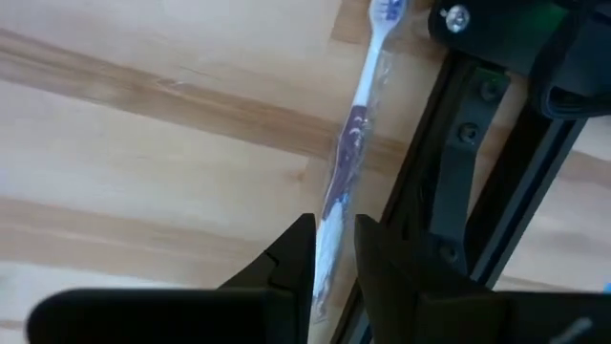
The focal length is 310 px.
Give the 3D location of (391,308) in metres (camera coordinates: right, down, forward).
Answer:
(0.020, 0.031, 0.072)

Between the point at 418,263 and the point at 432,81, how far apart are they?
110 millimetres

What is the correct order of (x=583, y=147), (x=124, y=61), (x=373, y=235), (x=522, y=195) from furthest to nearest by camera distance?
(x=583, y=147) → (x=522, y=195) → (x=124, y=61) → (x=373, y=235)

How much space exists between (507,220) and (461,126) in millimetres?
61

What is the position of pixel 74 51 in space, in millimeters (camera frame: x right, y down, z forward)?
(-94, -50, 125)

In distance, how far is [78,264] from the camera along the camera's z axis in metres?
0.16

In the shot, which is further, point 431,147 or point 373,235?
point 431,147

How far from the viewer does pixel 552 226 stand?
194 mm

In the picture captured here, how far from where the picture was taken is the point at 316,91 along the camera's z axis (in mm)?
145

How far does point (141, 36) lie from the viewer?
0.13 metres

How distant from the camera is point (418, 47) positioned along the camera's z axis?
144 millimetres

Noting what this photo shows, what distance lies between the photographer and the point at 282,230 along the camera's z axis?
16.8 centimetres

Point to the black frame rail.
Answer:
[458, 182]

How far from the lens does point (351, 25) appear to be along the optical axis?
0.14 m

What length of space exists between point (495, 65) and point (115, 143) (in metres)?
0.17

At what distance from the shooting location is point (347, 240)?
17.4 centimetres

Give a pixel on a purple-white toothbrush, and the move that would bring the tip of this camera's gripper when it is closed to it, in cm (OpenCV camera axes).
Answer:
[348,152], offset (1.1, -2.9, 4.6)

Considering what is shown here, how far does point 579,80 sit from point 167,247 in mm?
203

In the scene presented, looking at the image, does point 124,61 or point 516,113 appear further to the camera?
point 516,113
